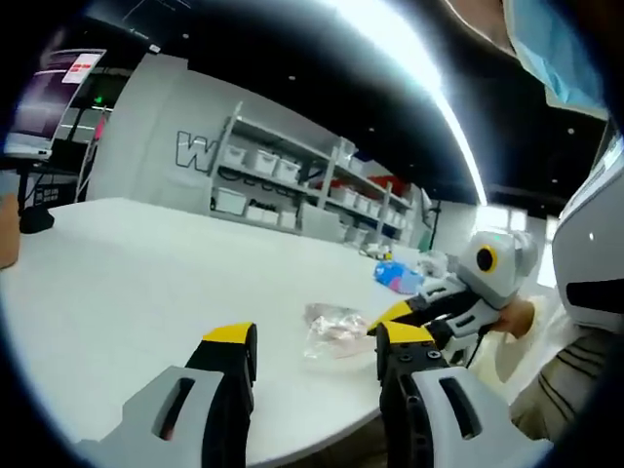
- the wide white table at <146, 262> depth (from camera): 9.3 inches.
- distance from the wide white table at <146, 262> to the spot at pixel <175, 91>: 122.0 inches.
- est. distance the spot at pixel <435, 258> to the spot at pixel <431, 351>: 44.5 inches.
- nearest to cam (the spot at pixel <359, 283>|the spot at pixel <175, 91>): The spot at pixel <359, 283>.
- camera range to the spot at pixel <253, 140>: 108.3 inches.
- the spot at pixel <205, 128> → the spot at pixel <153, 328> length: 119.3 inches.
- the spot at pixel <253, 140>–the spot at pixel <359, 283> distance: 113.3 inches.
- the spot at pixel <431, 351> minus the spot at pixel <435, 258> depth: -37.1 inches.
